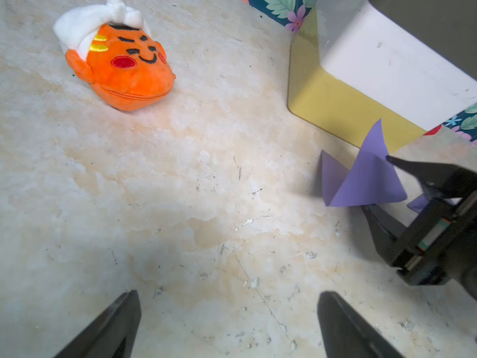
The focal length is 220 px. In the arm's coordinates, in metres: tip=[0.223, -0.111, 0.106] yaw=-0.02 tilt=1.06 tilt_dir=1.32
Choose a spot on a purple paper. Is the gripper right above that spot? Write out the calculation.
Purple paper: pixel (365, 185)
Where the gripper would land: (186, 309)
Gap right in the picture ≈ 0.185 m
Gap up in the picture ≈ 0.119 m
Picture right, in the arm's axes = (cos(yaw), sin(yaw)) = (cos(-0.02), sin(-0.02)) = (1.000, -0.020)
Picture up, in the arm's axes = (-sin(yaw), cos(yaw)) = (0.020, 1.000)
Move = gap right · picture right + gap up · picture up = 0.185 · (1.000, -0.020) + 0.119 · (0.020, 1.000) = (0.187, 0.115) m
Target = tip + move = (0.223, -0.111) + (0.187, 0.115) = (0.410, 0.004) m
Length of the move = √(0.187² + 0.115²) = 0.220 m
Lined up (within 0.02 m)? 0.220 ≥ 0.02, so no
